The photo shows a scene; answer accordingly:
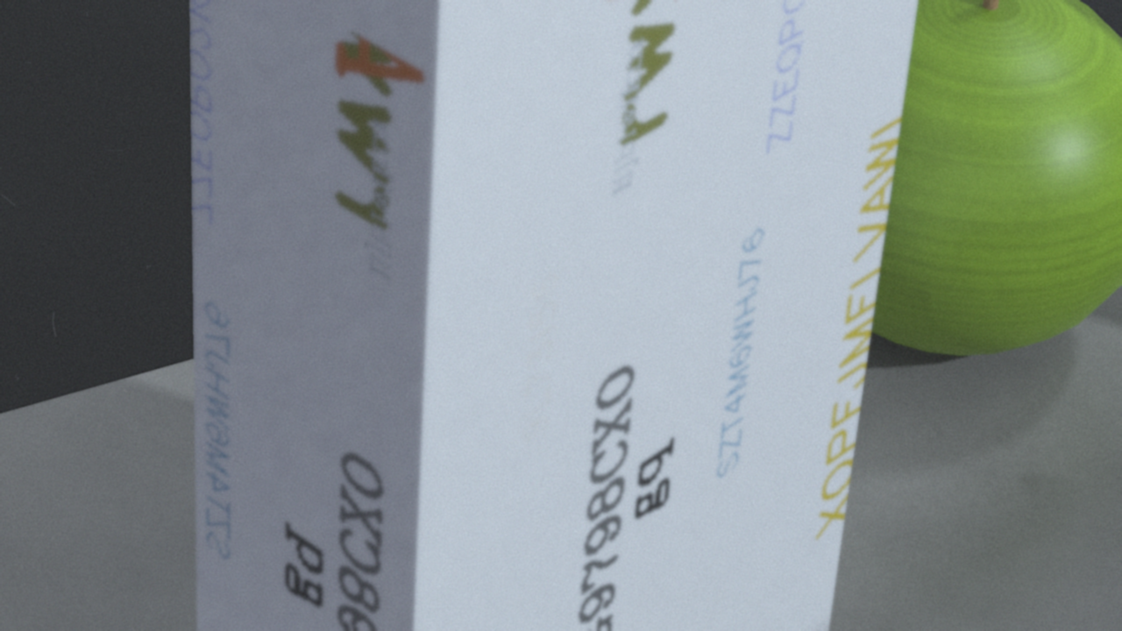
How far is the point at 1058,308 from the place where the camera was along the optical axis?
1.800 feet

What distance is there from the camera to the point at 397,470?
399mm

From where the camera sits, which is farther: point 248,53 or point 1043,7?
point 1043,7

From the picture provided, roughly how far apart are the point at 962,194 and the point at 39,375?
1.097m

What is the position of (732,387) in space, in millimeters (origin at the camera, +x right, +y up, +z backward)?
(23, -10, -444)

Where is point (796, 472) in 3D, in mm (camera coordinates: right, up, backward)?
(33, -22, -470)

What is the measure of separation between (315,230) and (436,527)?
0.133ft

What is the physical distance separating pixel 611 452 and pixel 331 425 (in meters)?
0.042

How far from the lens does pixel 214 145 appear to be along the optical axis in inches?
15.63

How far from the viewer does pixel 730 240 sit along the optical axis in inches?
16.79

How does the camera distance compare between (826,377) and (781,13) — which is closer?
(781,13)

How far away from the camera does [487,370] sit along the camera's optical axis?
0.397 metres

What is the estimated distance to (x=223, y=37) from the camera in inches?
15.21

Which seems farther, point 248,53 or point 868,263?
point 868,263

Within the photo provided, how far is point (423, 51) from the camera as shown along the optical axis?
36.2 centimetres

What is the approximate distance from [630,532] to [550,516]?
0.069ft

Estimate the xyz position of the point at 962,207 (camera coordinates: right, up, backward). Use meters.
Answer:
(0.064, 0.017, -0.534)

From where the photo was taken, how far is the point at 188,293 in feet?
5.392

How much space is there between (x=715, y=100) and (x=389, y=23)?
5.8 cm

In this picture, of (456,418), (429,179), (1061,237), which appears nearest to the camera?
(429,179)

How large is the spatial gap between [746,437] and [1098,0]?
4.929ft

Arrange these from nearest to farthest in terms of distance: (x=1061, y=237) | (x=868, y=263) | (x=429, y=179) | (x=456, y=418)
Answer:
1. (x=429, y=179)
2. (x=456, y=418)
3. (x=868, y=263)
4. (x=1061, y=237)

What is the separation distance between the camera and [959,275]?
54.0 cm
